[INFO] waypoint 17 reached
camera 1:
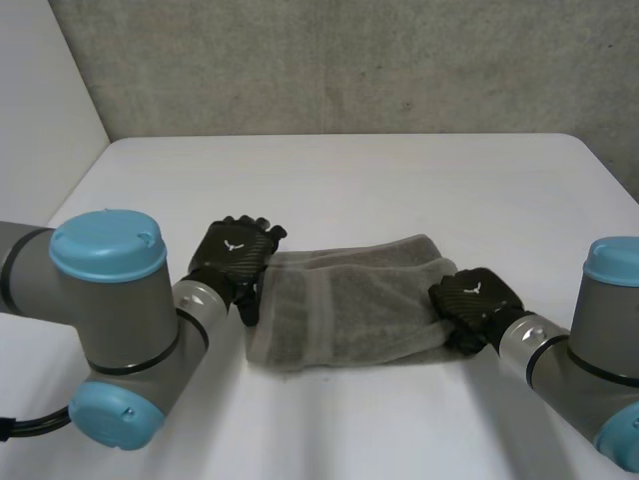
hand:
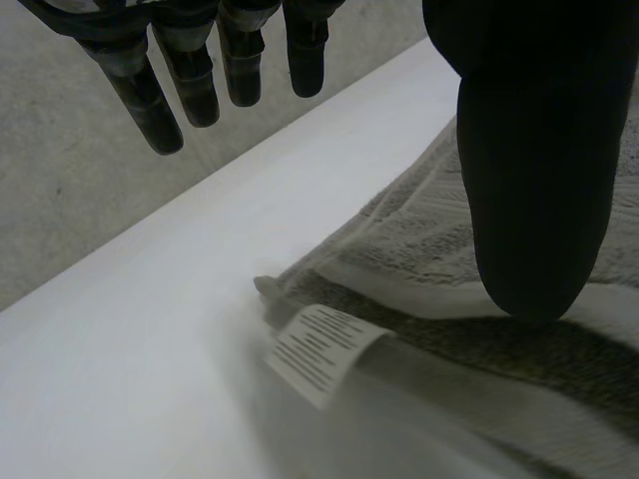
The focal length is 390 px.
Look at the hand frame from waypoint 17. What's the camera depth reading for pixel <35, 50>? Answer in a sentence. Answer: Measured from the camera, pixel <35, 50> is 20 in away.
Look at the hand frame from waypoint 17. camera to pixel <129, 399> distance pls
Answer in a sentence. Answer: From where the picture was taken, pixel <129, 399> is about 10 in away.
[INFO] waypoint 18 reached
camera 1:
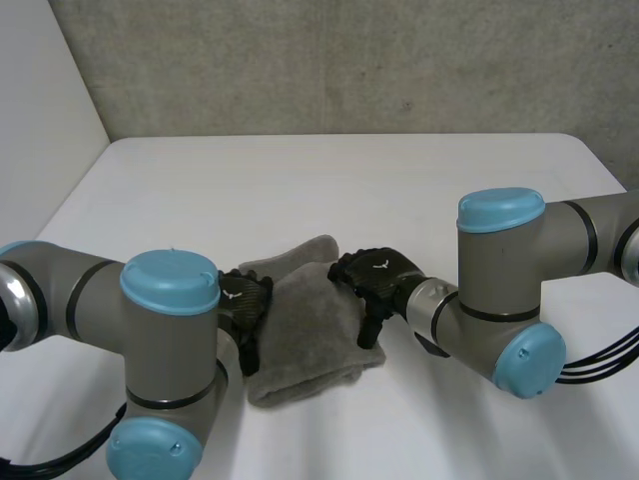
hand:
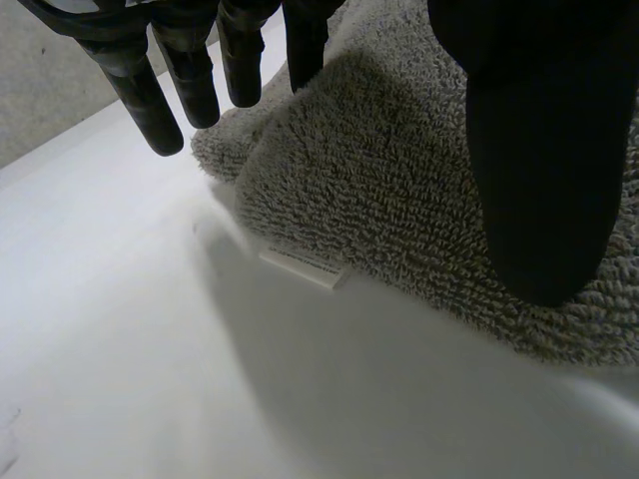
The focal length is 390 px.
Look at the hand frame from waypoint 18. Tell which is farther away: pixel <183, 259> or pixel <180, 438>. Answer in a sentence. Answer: Given pixel <183, 259> and pixel <180, 438>, the farther one from the lens is pixel <183, 259>.
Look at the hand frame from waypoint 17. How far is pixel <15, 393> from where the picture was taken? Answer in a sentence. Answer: Pixel <15, 393> is at a depth of 13 in.
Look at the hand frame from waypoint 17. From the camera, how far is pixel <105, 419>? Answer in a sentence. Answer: The picture puts pixel <105, 419> at a depth of 10 in.
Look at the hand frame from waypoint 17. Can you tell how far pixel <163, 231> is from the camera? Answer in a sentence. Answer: Along the camera's viewing axis, pixel <163, 231> is 21 in out.
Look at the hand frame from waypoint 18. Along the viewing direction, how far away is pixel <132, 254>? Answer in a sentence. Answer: From the lens, pixel <132, 254> is about 9 in away.
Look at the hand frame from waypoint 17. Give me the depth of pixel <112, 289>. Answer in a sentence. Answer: The picture puts pixel <112, 289> at a depth of 17 in.
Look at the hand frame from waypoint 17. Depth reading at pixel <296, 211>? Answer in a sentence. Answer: The z-distance from the camera to pixel <296, 211> is 15 in.
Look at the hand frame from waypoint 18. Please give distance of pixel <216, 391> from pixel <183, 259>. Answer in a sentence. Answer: A straight line from pixel <216, 391> to pixel <183, 259> would be 3 in long.
